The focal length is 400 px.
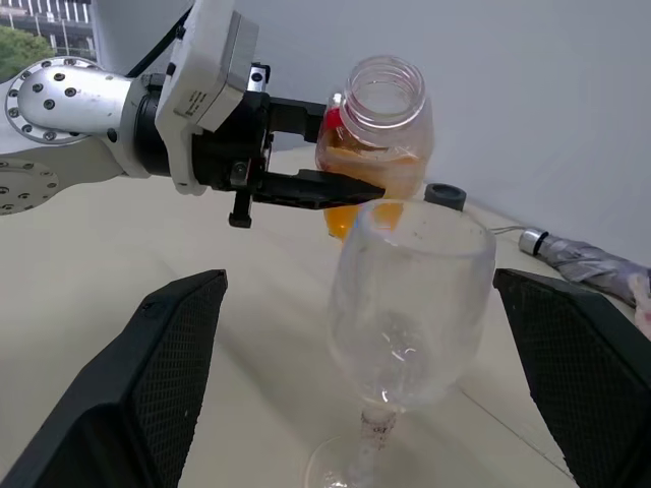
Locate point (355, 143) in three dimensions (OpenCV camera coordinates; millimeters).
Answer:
(19, -55, 220)

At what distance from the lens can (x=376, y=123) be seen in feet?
0.69

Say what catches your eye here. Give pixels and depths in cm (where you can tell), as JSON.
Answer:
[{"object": "bottle", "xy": [375, 126], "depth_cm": 21.1}, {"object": "wine glass", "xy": [402, 306]}]

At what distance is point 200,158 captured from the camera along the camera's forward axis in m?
0.22

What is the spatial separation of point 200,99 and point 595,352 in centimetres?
17.1

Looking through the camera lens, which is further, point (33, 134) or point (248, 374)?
point (248, 374)

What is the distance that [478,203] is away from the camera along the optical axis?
719 millimetres

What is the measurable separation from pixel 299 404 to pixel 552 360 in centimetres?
23.4

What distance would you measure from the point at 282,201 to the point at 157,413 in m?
0.18

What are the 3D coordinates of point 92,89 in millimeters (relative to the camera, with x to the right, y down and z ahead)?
(-127, -86, 219)

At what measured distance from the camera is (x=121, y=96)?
21.9 cm

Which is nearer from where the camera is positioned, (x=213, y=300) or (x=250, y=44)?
(x=213, y=300)

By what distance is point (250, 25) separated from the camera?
0.18m

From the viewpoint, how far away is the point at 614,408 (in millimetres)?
63

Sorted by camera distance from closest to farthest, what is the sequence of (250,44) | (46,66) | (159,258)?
1. (250,44)
2. (46,66)
3. (159,258)

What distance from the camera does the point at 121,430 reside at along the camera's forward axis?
0.188 ft

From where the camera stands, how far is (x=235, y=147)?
217 mm

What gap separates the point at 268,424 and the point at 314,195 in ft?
0.52
